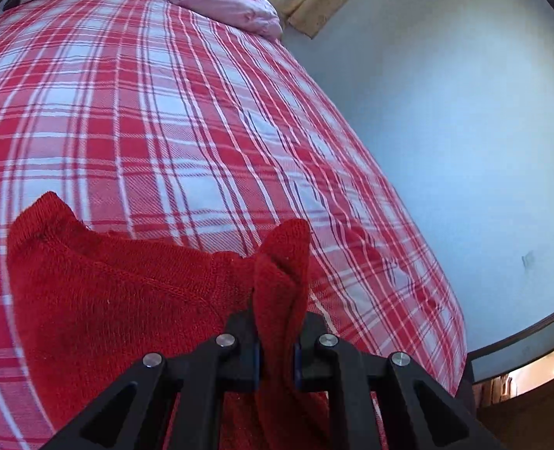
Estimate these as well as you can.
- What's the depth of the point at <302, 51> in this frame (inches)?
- 57.7 inches
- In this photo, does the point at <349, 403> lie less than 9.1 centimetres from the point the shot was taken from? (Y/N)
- Y
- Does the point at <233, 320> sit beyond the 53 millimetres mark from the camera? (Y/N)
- Y
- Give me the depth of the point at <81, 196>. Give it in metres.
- 0.157 metres
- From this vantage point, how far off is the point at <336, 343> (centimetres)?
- 7.6 centimetres
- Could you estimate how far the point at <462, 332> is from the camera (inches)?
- 21.0 inches
